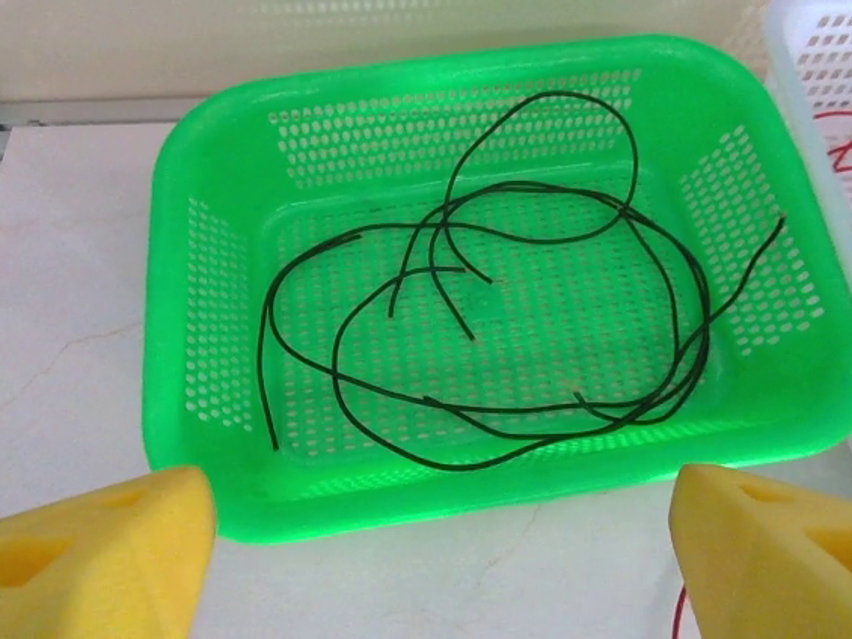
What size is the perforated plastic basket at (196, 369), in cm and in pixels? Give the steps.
Physical span ~ 36.7 cm
Edges: (145, 332), (823, 221)
Span in pixels = sqrt((823 - 145)**2 + (332 - 221)**2) = 687 px
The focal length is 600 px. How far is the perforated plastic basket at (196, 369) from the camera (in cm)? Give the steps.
Distance from the camera = focal length * physical span / span in pixels = 600 * 36.7 / 687 = 32.1 cm
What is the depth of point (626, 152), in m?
0.44
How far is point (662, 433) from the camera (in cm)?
35.0
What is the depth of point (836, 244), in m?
0.31
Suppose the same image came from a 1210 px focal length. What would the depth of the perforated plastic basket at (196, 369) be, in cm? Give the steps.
Distance from the camera = focal length * physical span / span in pixels = 1210 * 36.7 / 687 = 64.6 cm
